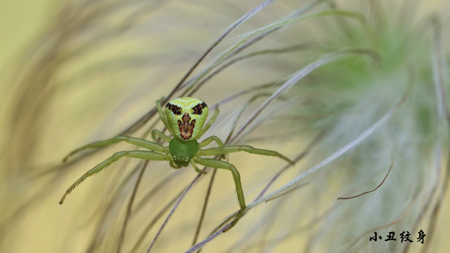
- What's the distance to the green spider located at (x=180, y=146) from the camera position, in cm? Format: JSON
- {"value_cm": 4.6}
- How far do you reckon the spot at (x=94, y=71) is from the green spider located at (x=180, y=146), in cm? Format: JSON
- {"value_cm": 1.7}
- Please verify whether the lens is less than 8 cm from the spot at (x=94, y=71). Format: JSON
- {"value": true}
